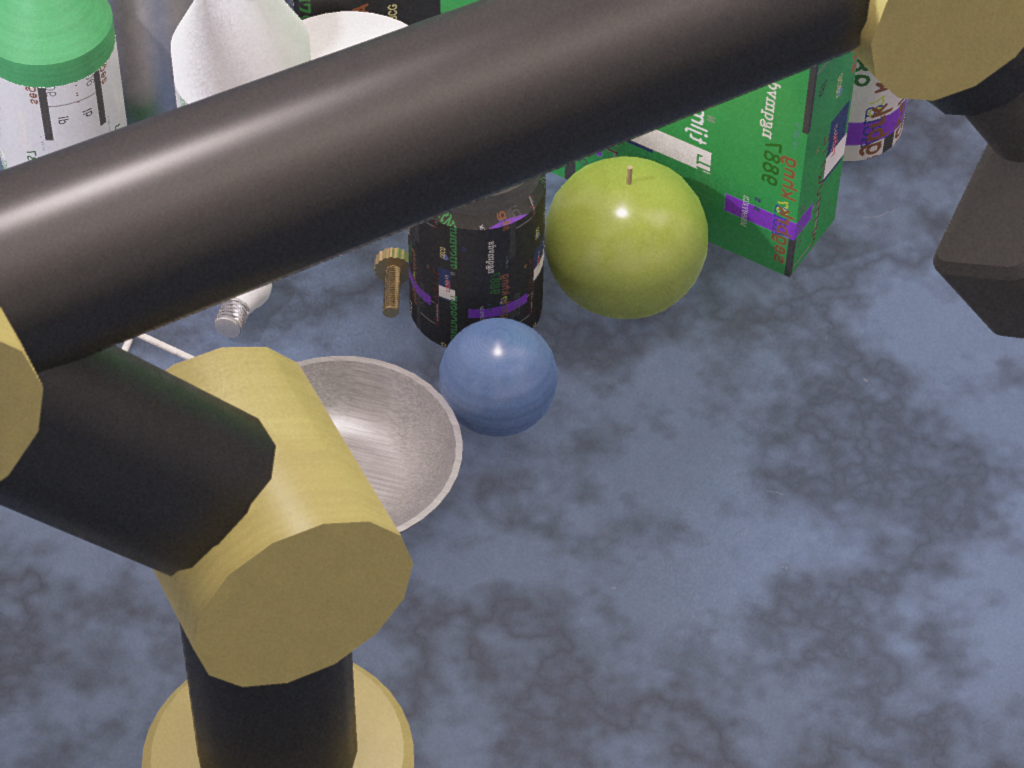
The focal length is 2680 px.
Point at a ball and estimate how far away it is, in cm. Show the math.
Position in the image: (498, 377)
Opposite edges: (468, 327), (530, 426)
Size in the image = √((530 - 468)² + (426 - 327)²) = 117 px
True size ≈ 5.3 cm
Depth = focal length × true size / size in the image = 2680 × 5.3 / 117 = 121.4 cm
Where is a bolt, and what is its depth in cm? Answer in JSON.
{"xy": [393, 276], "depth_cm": 129.3}
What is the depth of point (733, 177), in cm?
128.8
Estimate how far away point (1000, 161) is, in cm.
109.2
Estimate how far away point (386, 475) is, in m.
1.221
